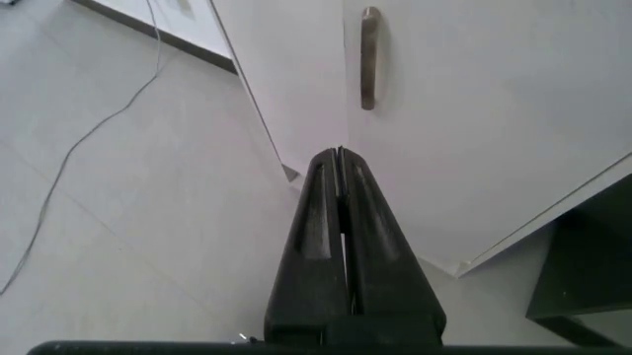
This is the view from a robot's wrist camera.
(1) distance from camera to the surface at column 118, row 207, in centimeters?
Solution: Approximately 111.3 cm.
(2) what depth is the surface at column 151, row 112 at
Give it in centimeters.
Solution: 124.2 cm or so.
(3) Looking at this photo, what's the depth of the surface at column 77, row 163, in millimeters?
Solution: It's about 1230 mm away.
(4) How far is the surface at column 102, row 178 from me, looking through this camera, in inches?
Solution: The camera is 46.3 in from the surface at column 102, row 178.
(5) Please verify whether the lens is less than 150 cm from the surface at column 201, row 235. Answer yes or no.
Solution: Yes.
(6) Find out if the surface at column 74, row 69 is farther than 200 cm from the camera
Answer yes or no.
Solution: No.
